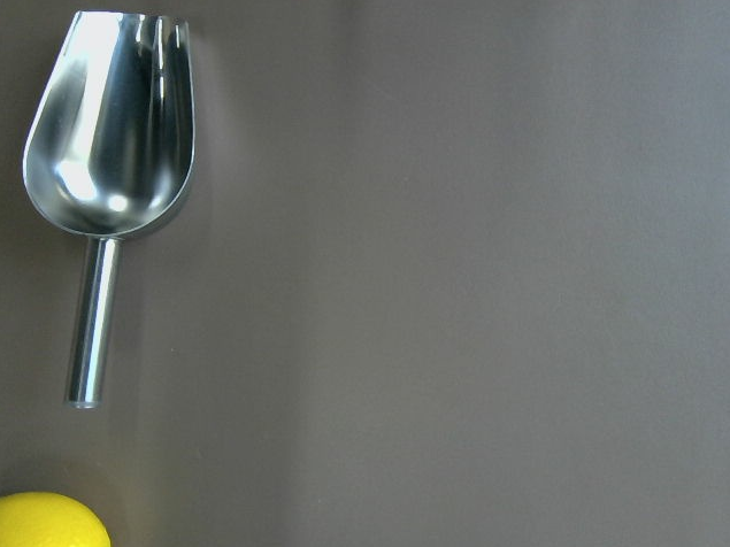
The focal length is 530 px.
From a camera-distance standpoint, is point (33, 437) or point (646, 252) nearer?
point (646, 252)

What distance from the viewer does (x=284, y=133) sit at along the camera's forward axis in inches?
13.21

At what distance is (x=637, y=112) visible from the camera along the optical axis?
32.5cm

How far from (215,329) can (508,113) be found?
229 millimetres

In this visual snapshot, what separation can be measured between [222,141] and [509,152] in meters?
0.181

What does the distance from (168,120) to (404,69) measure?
147 mm

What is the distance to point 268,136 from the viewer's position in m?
0.336

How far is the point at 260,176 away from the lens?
33.7 centimetres

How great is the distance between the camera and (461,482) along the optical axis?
1.109ft

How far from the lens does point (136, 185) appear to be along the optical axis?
12.56 inches

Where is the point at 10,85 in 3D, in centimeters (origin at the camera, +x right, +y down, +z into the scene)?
(-22.8, -12.1, 34.1)

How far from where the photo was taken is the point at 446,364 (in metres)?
0.336

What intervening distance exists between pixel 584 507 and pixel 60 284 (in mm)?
365

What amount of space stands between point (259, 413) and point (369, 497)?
0.089 m

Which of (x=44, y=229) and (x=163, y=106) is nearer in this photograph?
(x=163, y=106)

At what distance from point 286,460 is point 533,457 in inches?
6.19

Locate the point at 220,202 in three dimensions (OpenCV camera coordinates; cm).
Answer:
(-9.2, -4.5, 33.9)

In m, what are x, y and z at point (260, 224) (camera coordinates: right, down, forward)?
(-0.067, -0.031, 0.338)

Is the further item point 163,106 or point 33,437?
point 33,437

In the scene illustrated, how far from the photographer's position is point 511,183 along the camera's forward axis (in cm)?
33.0

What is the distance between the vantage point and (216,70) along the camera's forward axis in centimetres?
33.6
